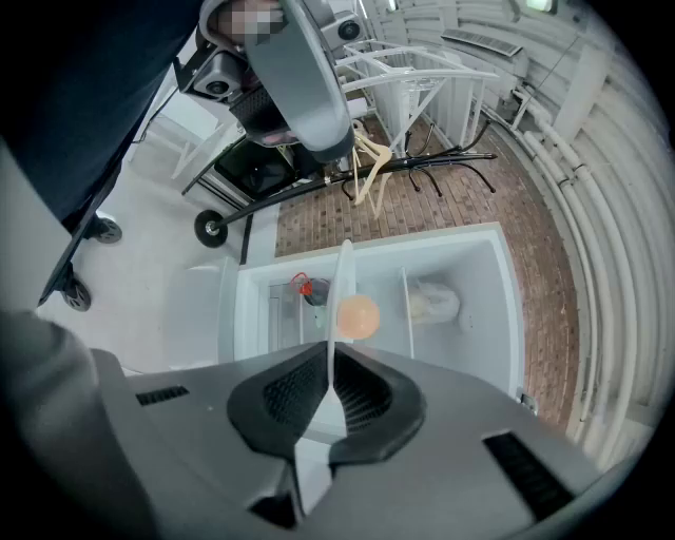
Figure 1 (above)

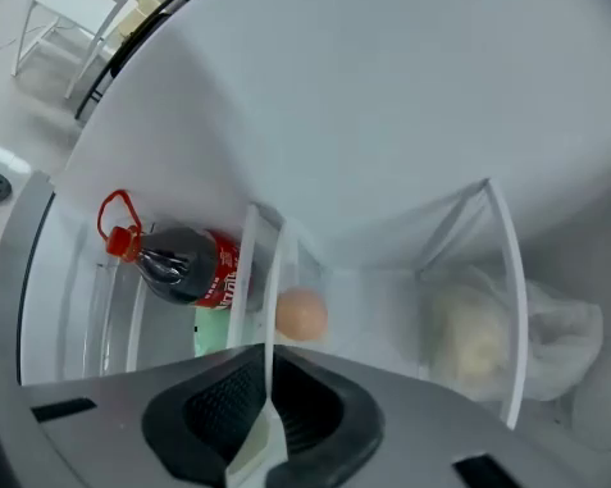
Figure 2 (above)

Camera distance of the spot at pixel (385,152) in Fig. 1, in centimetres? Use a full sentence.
The spot at pixel (385,152) in Fig. 1 lies at roughly 55.7 centimeters from the camera.

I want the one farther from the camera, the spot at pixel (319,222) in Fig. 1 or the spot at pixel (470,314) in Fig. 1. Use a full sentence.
Of the pair the spot at pixel (319,222) in Fig. 1 and the spot at pixel (470,314) in Fig. 1, the one farther out is the spot at pixel (319,222) in Fig. 1.

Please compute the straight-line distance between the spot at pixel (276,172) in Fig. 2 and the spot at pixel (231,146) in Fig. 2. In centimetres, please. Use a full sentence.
Between the spot at pixel (276,172) in Fig. 2 and the spot at pixel (231,146) in Fig. 2, the distance is 3.7 centimeters.

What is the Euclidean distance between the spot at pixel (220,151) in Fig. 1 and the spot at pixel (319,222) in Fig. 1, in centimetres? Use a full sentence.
From the spot at pixel (220,151) in Fig. 1 to the spot at pixel (319,222) in Fig. 1 it is 78.4 centimeters.

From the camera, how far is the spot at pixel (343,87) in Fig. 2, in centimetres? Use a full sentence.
The camera is separated from the spot at pixel (343,87) in Fig. 2 by 8.1 centimeters.

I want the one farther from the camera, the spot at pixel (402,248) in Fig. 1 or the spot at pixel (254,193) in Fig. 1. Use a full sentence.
Checking the spot at pixel (402,248) in Fig. 1 against the spot at pixel (254,193) in Fig. 1, the farther from the camera turns out to be the spot at pixel (254,193) in Fig. 1.

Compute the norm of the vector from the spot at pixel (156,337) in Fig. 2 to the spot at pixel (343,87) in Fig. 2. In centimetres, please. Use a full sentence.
The segment joining the spot at pixel (156,337) in Fig. 2 and the spot at pixel (343,87) in Fig. 2 has a length of 32.9 centimeters.

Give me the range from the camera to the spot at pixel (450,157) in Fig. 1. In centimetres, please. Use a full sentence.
From where the picture was taken, the spot at pixel (450,157) in Fig. 1 is about 50.3 centimeters away.

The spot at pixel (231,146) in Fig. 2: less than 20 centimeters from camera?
Yep

